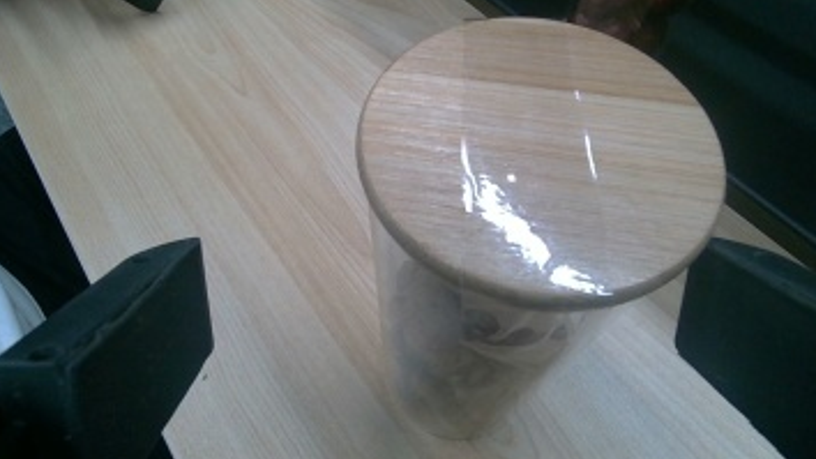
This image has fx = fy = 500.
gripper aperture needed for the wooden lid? I'd put it at 7.0cm.
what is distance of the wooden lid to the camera Around 9.8cm.
